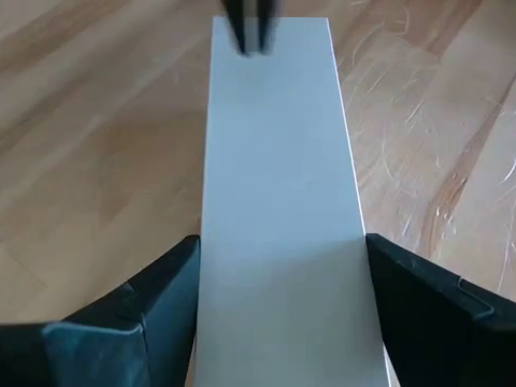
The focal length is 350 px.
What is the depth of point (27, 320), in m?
0.140
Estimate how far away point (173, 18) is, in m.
0.218
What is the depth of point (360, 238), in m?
0.100
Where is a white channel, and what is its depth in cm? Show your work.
Location: (280, 161)
Edges: (202, 201), (359, 201)
Size in pixels = 359 − 202 = 157 px
Physical size ≈ 4.7 cm
Depth = focal length × physical size / size in pixels = 350 × 4.7 / 157 = 10.5 cm
